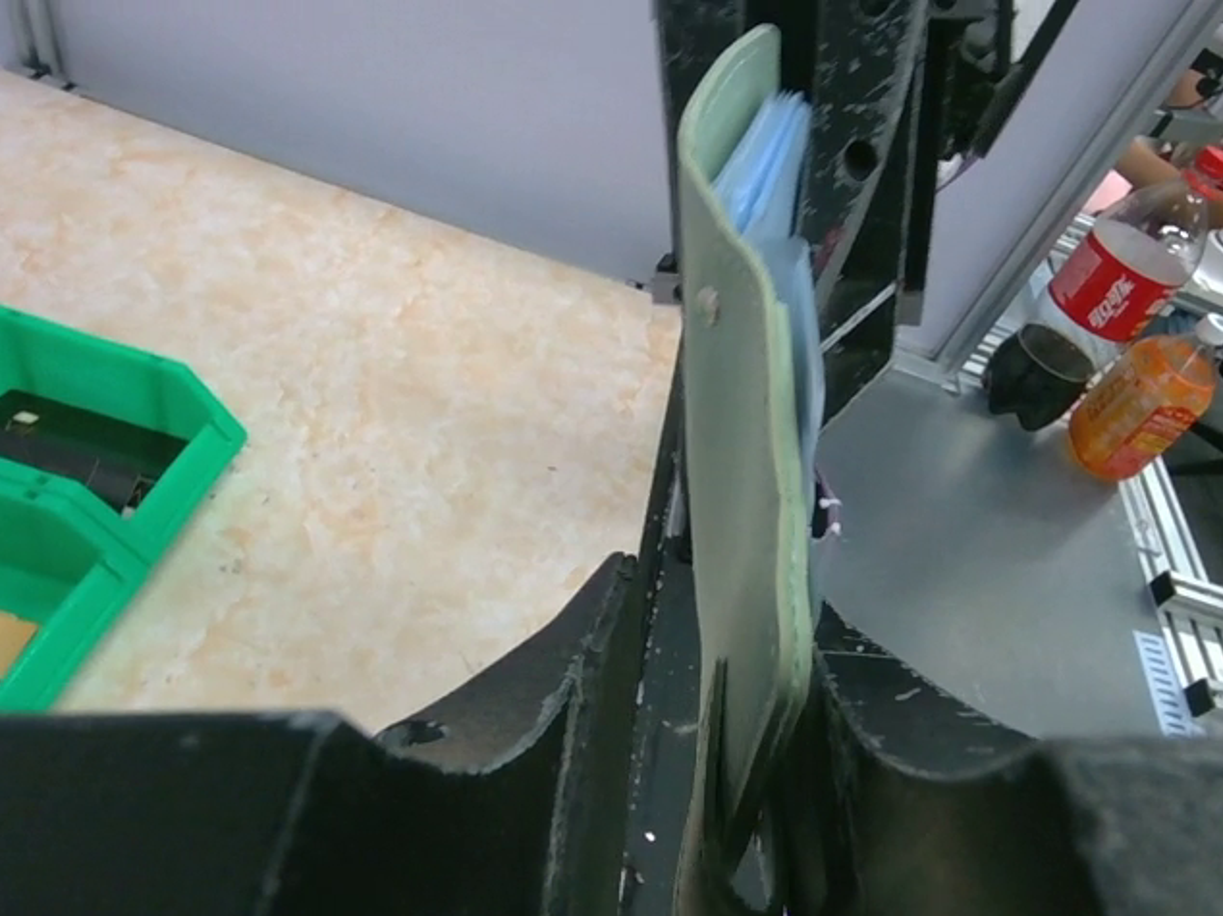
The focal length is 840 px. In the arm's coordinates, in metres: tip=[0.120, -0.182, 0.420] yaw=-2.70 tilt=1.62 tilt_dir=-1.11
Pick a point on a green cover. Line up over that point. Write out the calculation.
Green cover: pixel (745, 500)
Where the gripper would land: (700, 570)
Gap right in the image ≈ -0.004 m
Gap up in the image ≈ -0.016 m, after correcting for the viewing angle (in raw pixels, the point is above the landing spot)
Image right, in the arm's axes = (cos(yaw), sin(yaw)) = (cos(-2.70), sin(-2.70)) = (-0.904, -0.427)
Image up, in the arm's axes = (-sin(yaw), cos(yaw)) = (0.427, -0.904)
Move = gap right × image right + gap up × image up = -0.004 × (-0.904, -0.427) + (-0.016) × (0.427, -0.904) = (-0.003, 0.016) m
New position = tip + move = (0.120, -0.182) + (-0.003, 0.016) = (0.117, -0.166) m
Distance to move = √((-0.003)² + 0.016²) = 0.016 m
Lined up before the move (within 0.02 m)? 0.016 < 0.02, so yes
